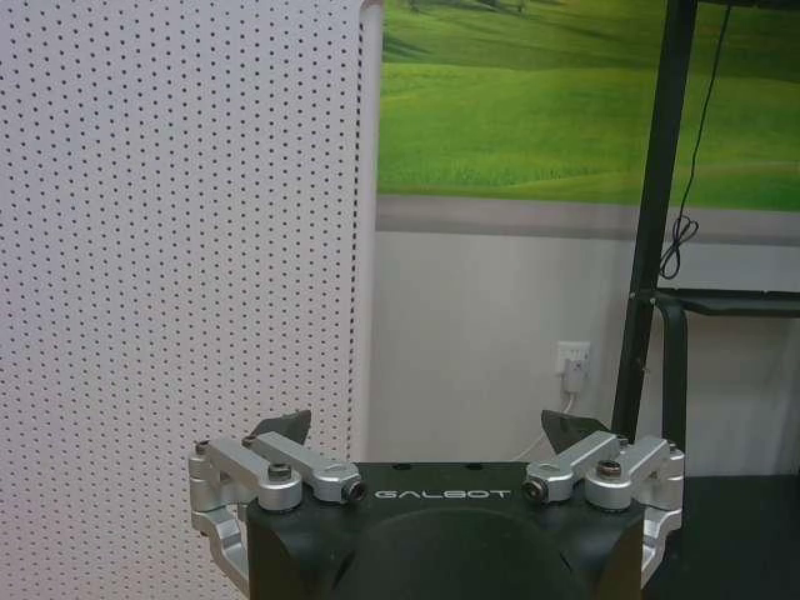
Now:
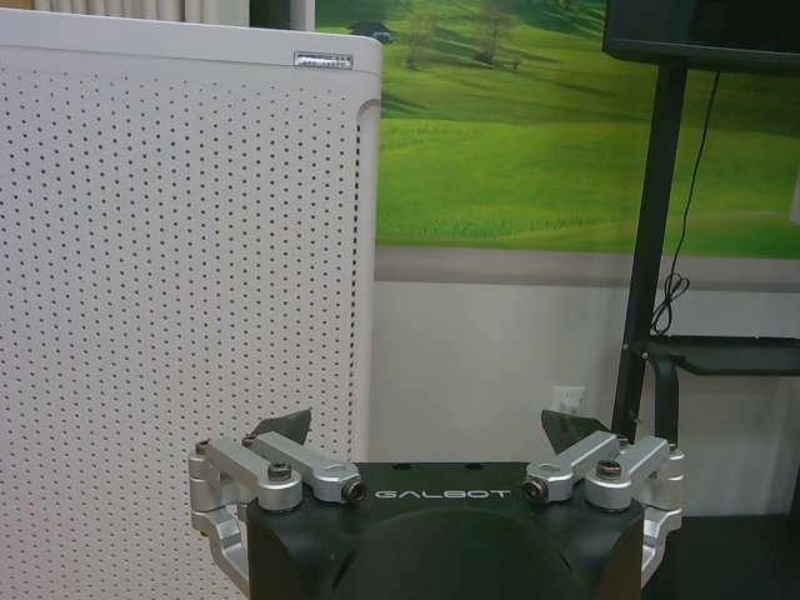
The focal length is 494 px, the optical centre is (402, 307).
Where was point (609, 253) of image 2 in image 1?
[615, 203]
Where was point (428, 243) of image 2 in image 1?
[430, 192]
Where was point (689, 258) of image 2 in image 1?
[695, 209]
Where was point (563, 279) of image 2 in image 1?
[568, 230]
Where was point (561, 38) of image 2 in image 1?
out of view
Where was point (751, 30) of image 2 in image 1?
out of view
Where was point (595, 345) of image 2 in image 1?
[601, 299]
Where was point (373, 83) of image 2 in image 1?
out of view
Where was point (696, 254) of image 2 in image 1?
[703, 205]
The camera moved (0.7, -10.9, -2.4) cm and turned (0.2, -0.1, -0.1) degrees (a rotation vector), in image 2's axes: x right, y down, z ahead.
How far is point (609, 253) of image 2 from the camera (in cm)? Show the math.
In image 1: (615, 203)
Lens distortion: small
With the camera's turn undone = (615, 203) rotated by (-0.2, 0.1, 0.1) degrees = (616, 205)
Disparity in y = 205 − 253 = -48 px
Pixels from centre = 205 − 307 = -102 px
Depth = (focal length × move down − pixels from centre × move ahead) ÷ disparity = (494 × (-10.9) − (-102) × (-2.4)) ÷ (-48) = (-5384.6 − 244.8) ÷ (-48) = -5629.4 ÷ (-48) = 117.3 cm
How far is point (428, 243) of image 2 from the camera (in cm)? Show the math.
In image 1: (430, 192)
Lens distortion: small
With the camera's turn undone = (430, 192) rotated by (-0.2, 0.1, 0.1) degrees = (431, 194)
Disparity in y = 194 − 243 = -49 px
Pixels from centre = 194 − 307 = -113 px
Depth = (focal length × move down − pixels from centre × move ahead) ÷ disparity = (494 × (-10.9) − (-113) × (-2.4)) ÷ (-49) = (-5384.6 − 271.2) ÷ (-49) = -5655.8 ÷ (-49) = 115.4 cm
